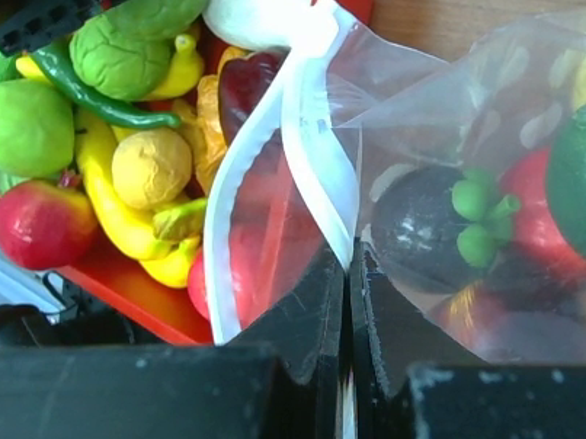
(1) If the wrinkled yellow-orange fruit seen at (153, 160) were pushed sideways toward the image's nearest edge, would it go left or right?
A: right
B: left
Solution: B
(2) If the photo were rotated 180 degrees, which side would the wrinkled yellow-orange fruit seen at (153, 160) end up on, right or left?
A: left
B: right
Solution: B
